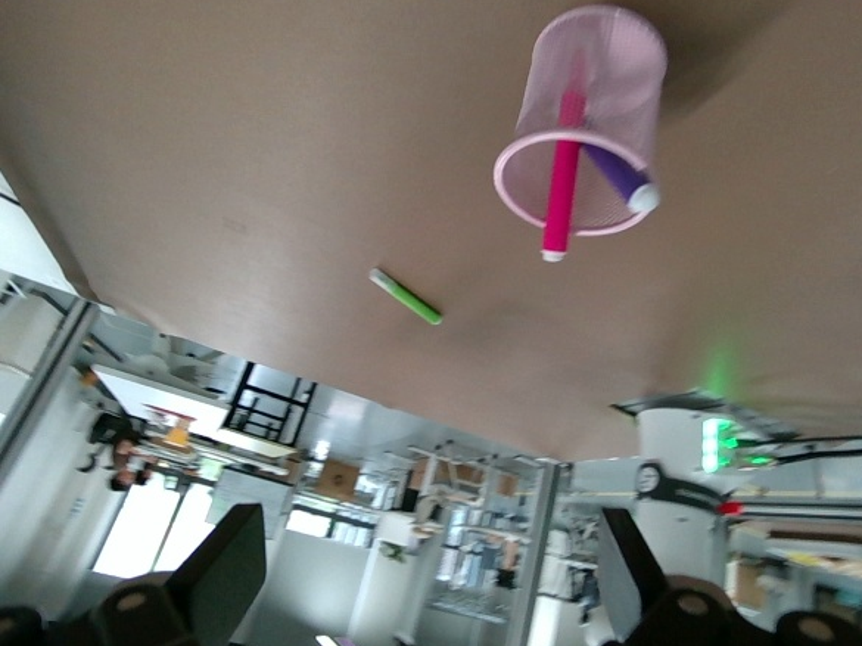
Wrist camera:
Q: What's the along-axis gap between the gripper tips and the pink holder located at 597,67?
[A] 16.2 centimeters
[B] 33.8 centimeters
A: [A] 16.2 centimeters
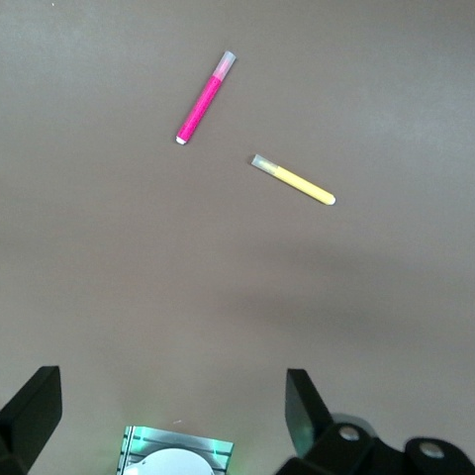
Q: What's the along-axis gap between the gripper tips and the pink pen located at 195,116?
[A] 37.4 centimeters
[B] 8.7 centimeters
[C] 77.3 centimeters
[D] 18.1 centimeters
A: [A] 37.4 centimeters
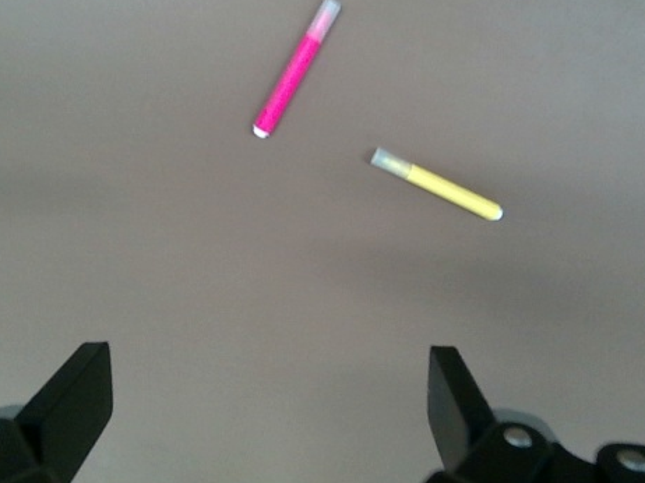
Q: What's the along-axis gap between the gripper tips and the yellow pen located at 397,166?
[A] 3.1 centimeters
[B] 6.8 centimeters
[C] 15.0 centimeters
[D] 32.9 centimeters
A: [D] 32.9 centimeters
